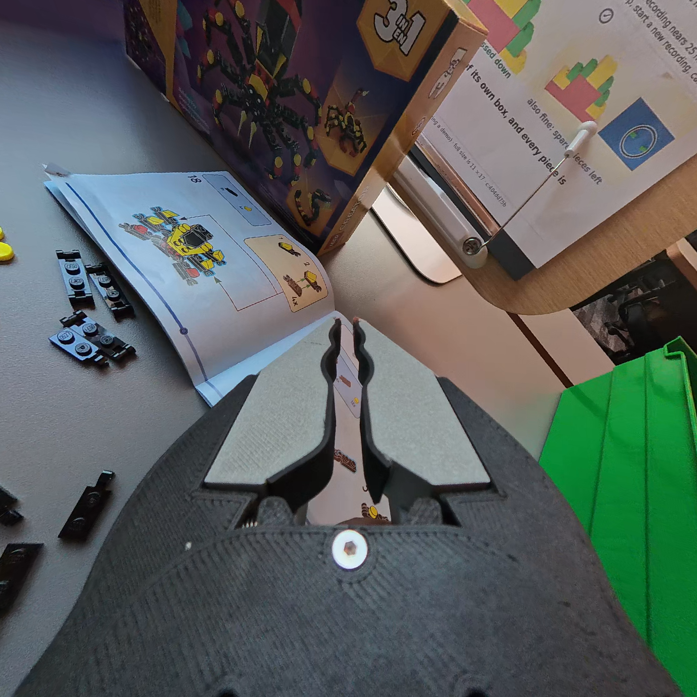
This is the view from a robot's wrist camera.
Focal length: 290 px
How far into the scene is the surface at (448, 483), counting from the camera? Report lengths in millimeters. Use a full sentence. The distance from the camera to the surface at (448, 483) is 64 millimeters.
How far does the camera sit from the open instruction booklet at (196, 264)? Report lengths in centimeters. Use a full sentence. In this image, the depth of the open instruction booklet at (196, 264) is roughly 15.0 centimeters.
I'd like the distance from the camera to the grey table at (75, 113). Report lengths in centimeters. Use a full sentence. The camera sees the grey table at (75, 113) at a depth of 17.1 centimeters.
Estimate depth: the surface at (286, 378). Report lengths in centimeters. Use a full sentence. In this image, the depth of the surface at (286, 378) is roughly 9.4 centimeters.
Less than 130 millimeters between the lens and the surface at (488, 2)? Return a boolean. false
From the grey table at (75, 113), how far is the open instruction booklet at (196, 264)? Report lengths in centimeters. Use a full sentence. Measured point to point, the grey table at (75, 113) and the open instruction booklet at (196, 264) are 12.7 centimeters apart.
